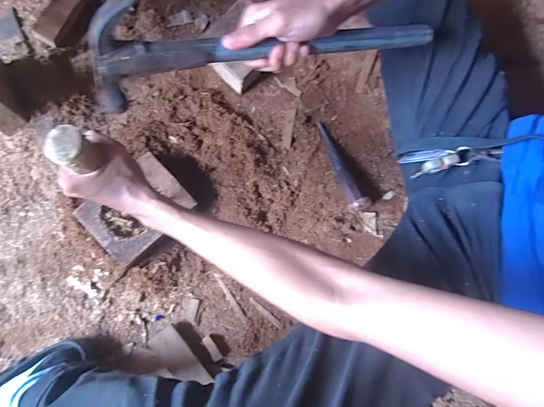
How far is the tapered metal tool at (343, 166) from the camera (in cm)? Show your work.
Edge pixels: (316, 124), (367, 207)
Real size across the view ≈ 19.6 cm
Size in pixels = √((367 - 316)² + (207 - 124)²) = 97 px
Focal length ≈ 330 px
Distance from the camera = focal length · real size / size in pixels = 330 · 19.6 / 97 = 66.7 cm
